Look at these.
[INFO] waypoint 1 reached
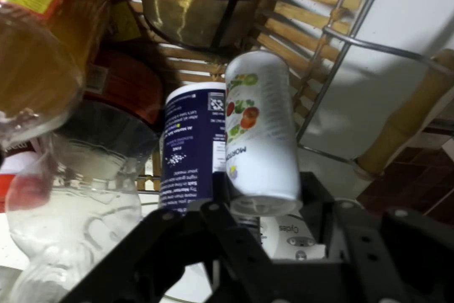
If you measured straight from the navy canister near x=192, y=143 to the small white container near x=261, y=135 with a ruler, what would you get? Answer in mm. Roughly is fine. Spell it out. Eighty-six millimetres.
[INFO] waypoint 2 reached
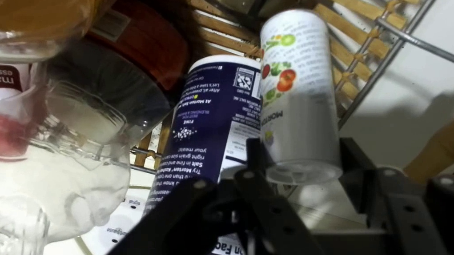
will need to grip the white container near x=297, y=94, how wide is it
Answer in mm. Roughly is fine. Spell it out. Thirty-seven millimetres.
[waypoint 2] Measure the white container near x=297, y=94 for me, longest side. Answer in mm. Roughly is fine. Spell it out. Ninety-six millimetres.
